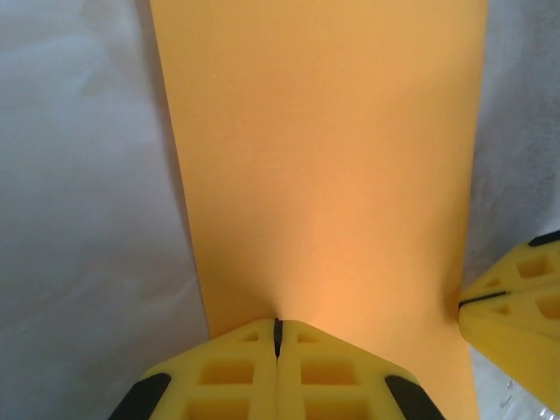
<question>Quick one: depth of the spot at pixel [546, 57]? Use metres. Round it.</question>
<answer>0.14</answer>
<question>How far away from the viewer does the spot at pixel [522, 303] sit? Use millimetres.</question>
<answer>111</answer>
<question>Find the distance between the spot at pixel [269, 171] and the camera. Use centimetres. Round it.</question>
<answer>8</answer>
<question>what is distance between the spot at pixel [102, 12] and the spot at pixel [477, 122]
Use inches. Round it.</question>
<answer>5</answer>
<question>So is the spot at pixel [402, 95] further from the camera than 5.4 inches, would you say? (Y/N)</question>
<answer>N</answer>
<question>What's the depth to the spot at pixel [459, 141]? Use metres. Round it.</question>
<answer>0.12</answer>
